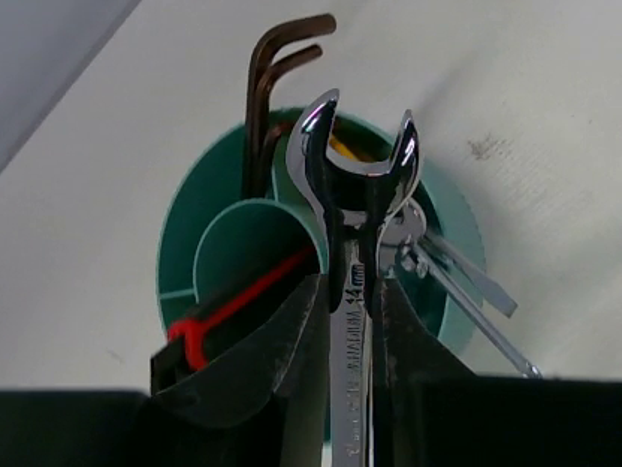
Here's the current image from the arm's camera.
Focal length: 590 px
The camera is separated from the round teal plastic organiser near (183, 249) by 12.0 in.
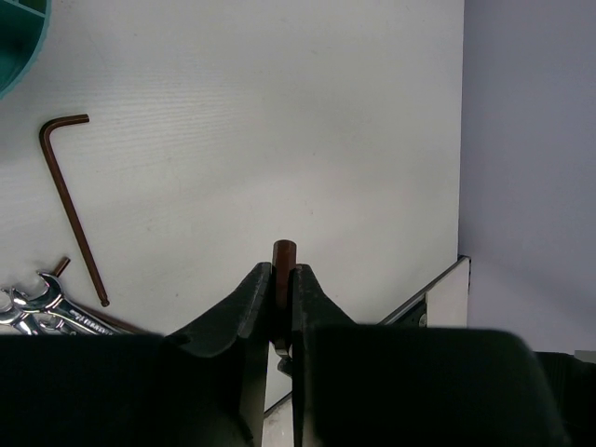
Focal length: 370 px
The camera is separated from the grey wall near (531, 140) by 25.1 in.
